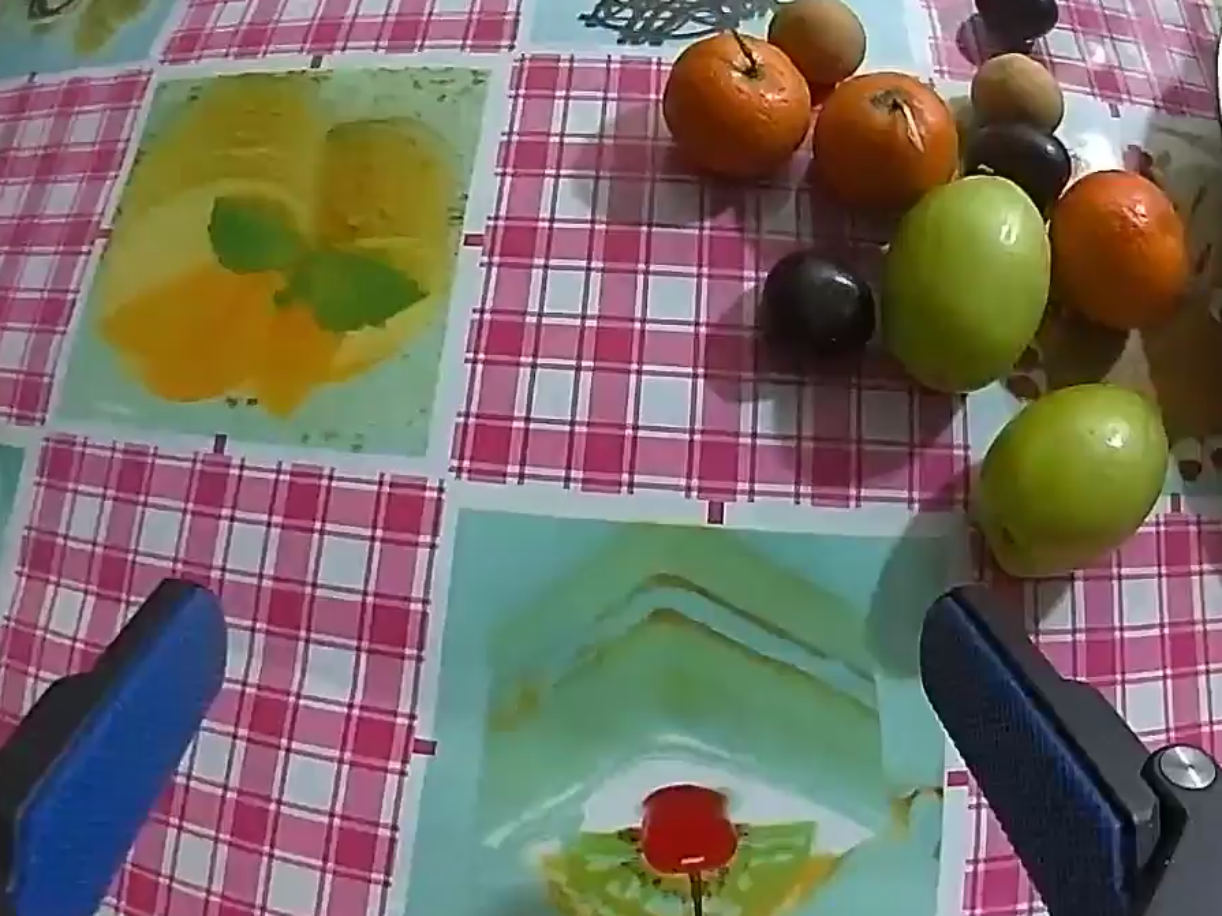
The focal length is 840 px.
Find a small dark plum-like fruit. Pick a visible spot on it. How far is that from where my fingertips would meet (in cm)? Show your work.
Where the fingertips would meet: at (564, 557), depth ≈ 13.1 cm
Small dark plum-like fruit: at (813, 305), depth ≈ 18.3 cm
Forward = object depth − fingertip depth = 18.3 − 13.1 = 5.2 cm
Right of the fingertips ≈ 5.6 cm
Down from the fingertips ≈ -4.2 cm
Straight-line distance = √(forward² + right² + down²) = √(5.2² + 5.6² + (-4.2)²) = 8.7 cm
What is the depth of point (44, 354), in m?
0.215
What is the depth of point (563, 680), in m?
0.172
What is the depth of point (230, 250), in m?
0.221
